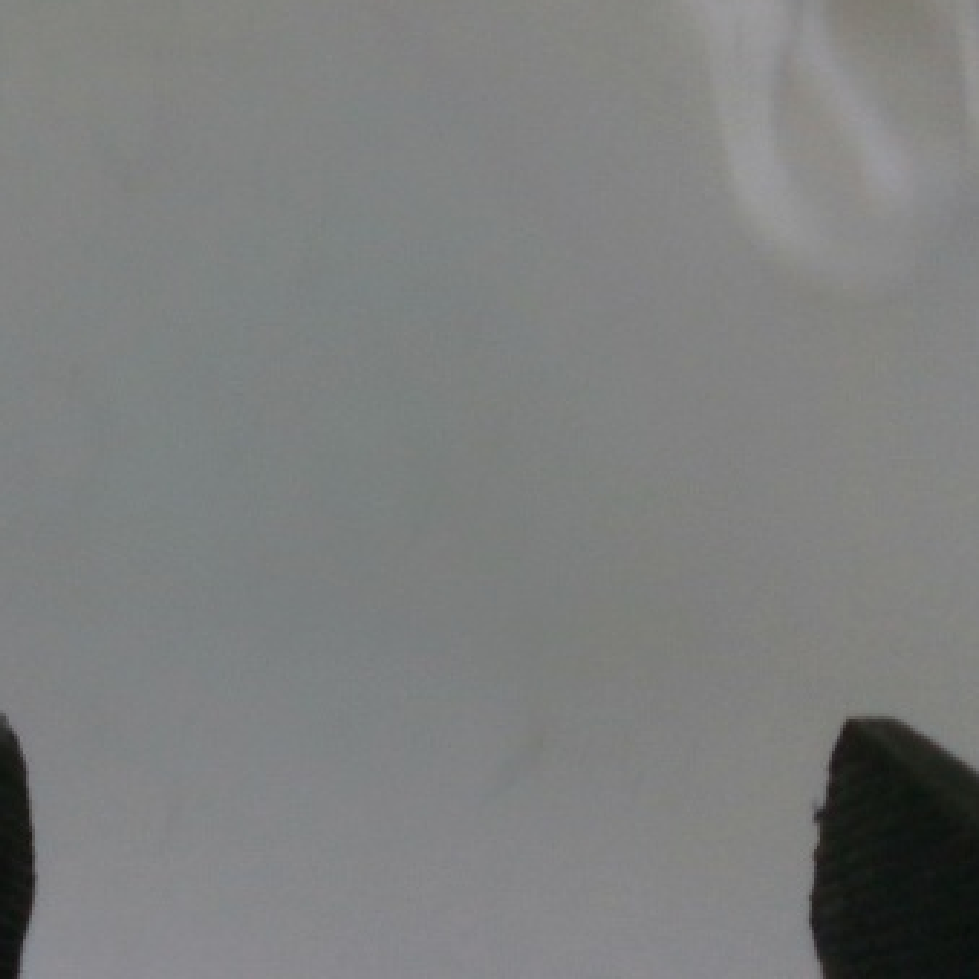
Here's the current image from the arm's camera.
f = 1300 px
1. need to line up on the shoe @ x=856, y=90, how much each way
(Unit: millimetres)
99 mm to the right / 50 mm up
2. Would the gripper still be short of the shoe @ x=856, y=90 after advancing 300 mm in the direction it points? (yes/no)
No
